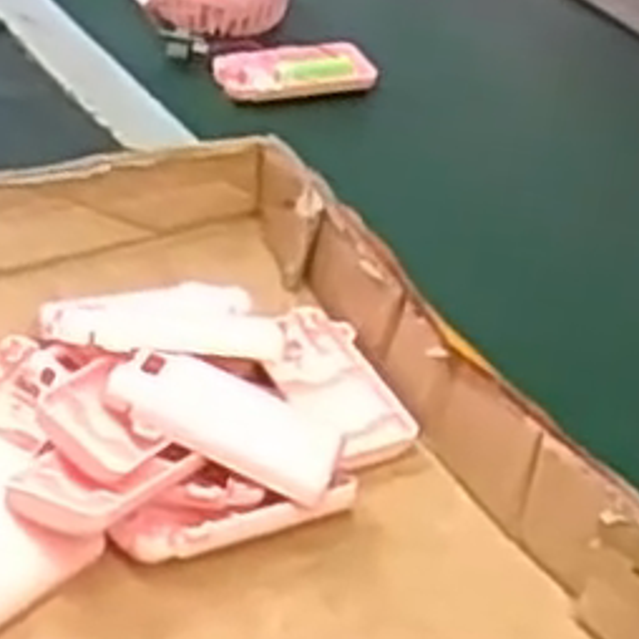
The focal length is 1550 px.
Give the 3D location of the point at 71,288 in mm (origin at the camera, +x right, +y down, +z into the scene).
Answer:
(-114, -15, 714)

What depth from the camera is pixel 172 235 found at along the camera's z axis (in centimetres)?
72.8

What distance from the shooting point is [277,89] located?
0.89 meters

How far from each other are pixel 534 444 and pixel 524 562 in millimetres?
47

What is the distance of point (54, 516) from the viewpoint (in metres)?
0.56

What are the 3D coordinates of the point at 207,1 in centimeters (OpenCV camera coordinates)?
(-6.9, -19.6, 94.3)

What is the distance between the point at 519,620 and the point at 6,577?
188 mm

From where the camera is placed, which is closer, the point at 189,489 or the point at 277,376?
the point at 189,489

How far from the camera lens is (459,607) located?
0.59 m

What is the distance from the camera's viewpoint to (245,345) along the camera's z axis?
641 millimetres

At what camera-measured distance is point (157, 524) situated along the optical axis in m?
0.59

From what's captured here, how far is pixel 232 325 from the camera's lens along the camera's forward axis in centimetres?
64.6

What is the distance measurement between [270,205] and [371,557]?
19.4 centimetres

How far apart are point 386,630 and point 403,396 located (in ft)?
0.39

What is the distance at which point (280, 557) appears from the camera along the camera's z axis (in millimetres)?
610

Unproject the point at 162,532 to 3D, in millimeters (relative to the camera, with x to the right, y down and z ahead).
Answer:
(-58, 78, 579)

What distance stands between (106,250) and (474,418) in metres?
0.20

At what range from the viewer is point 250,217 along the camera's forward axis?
737 millimetres

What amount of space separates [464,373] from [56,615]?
0.19m
